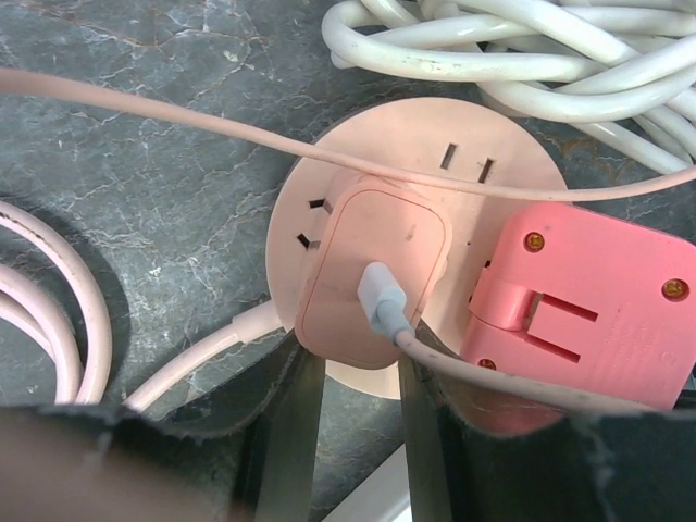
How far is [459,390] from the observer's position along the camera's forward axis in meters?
0.084

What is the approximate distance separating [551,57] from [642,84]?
2.5cm

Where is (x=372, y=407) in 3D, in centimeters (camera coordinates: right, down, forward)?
(1.0, 6.0, 19.4)

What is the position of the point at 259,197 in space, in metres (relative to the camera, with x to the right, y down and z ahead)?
(-0.032, -0.023, 0.170)

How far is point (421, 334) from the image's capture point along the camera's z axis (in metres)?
0.118

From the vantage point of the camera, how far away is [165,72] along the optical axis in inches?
6.18

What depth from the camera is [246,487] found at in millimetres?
57

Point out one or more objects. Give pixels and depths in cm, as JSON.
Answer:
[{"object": "round pale pink socket", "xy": [407, 129], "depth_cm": 13.7}, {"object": "pale pink charger plug", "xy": [375, 262], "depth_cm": 11.5}]

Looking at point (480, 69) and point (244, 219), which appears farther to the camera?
point (244, 219)

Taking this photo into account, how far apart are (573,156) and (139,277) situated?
0.174 meters

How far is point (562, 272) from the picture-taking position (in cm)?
12.5

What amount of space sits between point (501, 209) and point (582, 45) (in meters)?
0.050

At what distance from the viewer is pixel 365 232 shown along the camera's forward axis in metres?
0.115

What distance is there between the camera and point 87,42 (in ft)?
0.497

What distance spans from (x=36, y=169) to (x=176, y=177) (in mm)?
44

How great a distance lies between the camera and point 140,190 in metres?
0.163

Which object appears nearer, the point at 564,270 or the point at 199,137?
the point at 564,270

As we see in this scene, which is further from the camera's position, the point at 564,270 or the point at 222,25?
the point at 222,25
